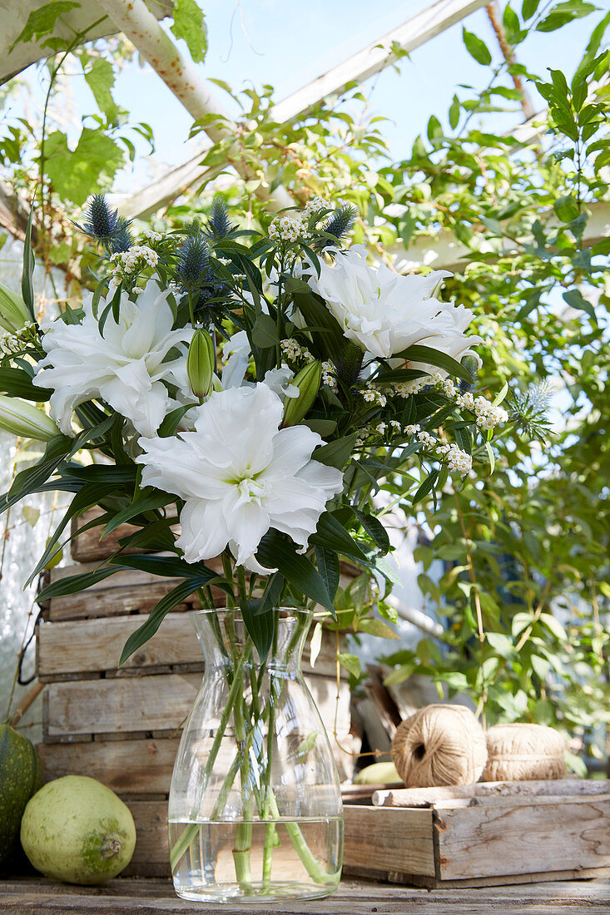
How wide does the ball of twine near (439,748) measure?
0.096 metres

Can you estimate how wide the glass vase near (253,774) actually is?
I'd put it at 0.136 metres.

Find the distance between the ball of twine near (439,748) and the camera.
Maybe 1.134 metres.

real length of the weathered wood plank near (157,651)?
Maybe 0.334 metres.

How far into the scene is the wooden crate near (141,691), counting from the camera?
Roughly 1.179 metres.

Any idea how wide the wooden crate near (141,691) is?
About 0.367 metres, judging by the image.

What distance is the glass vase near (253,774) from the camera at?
Somewhere near 0.925 metres.

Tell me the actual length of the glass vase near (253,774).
0.242 metres, roughly.

